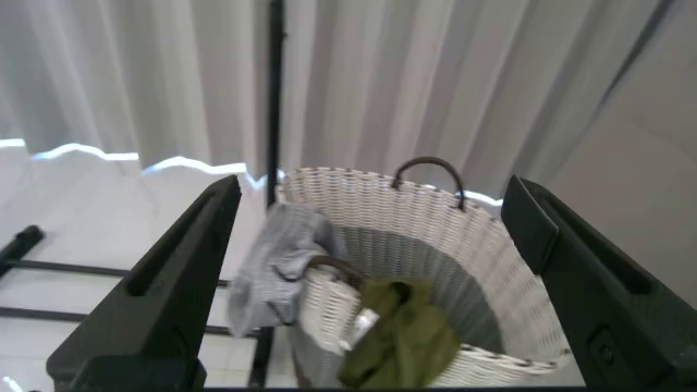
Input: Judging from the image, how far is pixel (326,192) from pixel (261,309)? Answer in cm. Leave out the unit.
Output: 32.4
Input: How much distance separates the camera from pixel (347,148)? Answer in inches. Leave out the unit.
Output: 53.4
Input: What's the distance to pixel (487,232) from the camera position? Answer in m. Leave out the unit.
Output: 0.636
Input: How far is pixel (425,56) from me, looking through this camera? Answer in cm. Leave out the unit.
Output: 115.2
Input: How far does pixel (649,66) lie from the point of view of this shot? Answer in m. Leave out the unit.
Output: 0.948
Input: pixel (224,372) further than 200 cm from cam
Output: no
